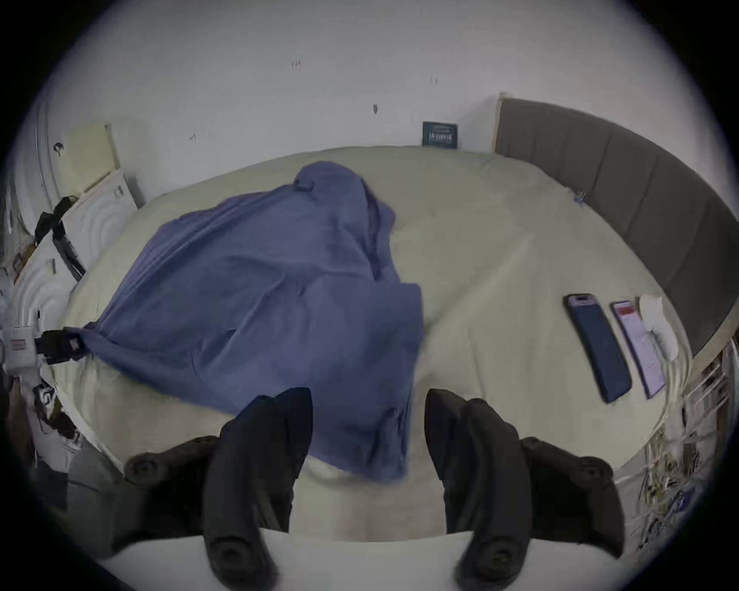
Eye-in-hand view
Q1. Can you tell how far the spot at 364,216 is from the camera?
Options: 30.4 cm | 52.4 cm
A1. 30.4 cm

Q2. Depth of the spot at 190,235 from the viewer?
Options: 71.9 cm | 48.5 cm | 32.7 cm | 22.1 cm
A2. 32.7 cm

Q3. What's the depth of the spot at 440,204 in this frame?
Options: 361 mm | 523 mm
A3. 361 mm

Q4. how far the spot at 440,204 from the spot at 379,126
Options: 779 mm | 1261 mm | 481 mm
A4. 779 mm

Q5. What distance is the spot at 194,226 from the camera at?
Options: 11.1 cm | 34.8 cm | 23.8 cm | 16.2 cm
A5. 34.8 cm

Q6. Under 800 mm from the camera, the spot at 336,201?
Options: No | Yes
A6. Yes

